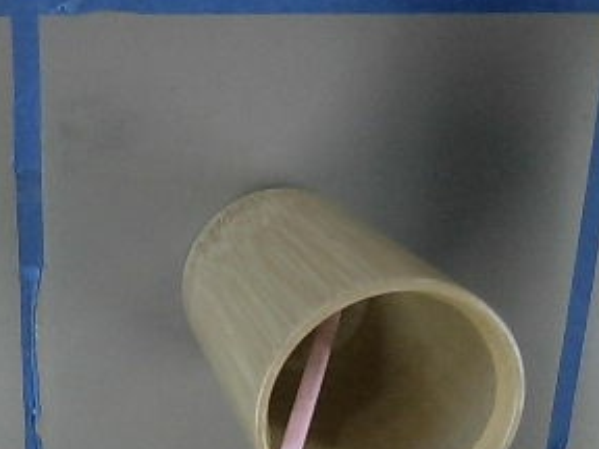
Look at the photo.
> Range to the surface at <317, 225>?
I'd say 33.6 cm.
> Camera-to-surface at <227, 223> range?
Looks like 37.4 cm.
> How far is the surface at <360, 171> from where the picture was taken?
Close to 40.2 cm.
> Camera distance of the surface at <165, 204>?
Estimated at 38.2 cm.
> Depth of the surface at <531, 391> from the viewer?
45.0 cm from the camera.
